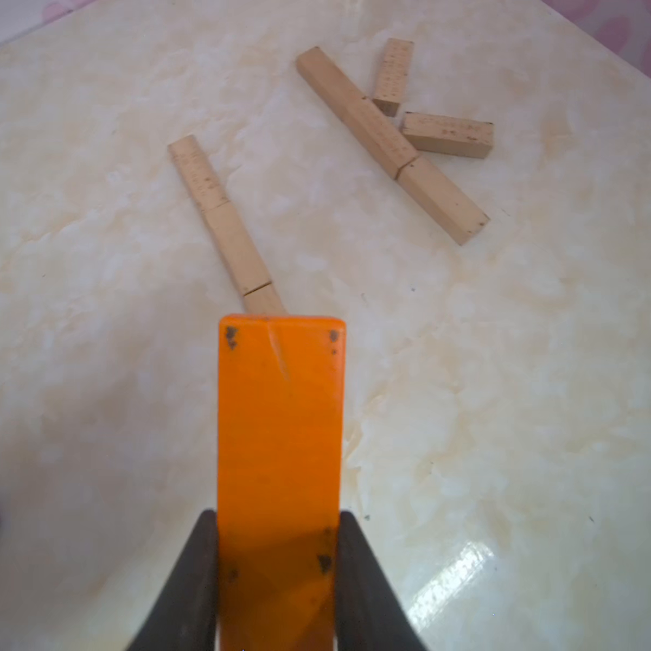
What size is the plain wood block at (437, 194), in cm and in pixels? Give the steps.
Actual size ≈ 7.6 cm
Edge pixels: (408, 164), (476, 233)
Apparent size = √((476 − 408)² + (233 − 164)²) = 97 px
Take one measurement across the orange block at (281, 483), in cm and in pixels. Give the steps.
Actual size ≈ 2.7 cm
Edge pixels: (218, 482), (339, 485)
Apparent size = √((339 − 218)² + (485 − 482)²) = 121 px
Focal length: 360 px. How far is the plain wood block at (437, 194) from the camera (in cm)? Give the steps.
Distance from the camera = focal length × actual size ÷ apparent size = 360 × 7.6 ÷ 97 = 28.2 cm
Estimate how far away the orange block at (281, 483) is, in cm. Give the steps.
Distance from the camera = focal length × actual size ÷ apparent size = 360 × 2.7 ÷ 121 = 8.0 cm
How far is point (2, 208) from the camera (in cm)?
31.6
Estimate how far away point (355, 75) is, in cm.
35.4
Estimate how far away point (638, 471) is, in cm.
23.9
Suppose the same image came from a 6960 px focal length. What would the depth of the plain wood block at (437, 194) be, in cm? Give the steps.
Distance from the camera = focal length × actual size ÷ apparent size = 6960 × 7.6 ÷ 97 = 545.3 cm
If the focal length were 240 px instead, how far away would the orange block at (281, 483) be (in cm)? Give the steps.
Distance from the camera = focal length × actual size ÷ apparent size = 240 × 2.7 ÷ 121 = 5.4 cm
